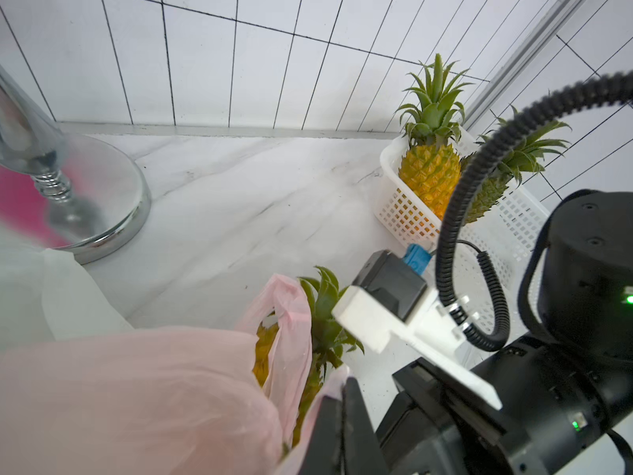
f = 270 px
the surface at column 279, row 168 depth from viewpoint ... 16 inches
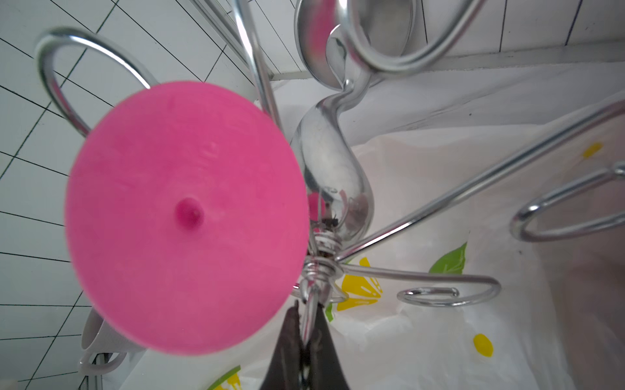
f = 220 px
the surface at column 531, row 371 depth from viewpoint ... 6 inches
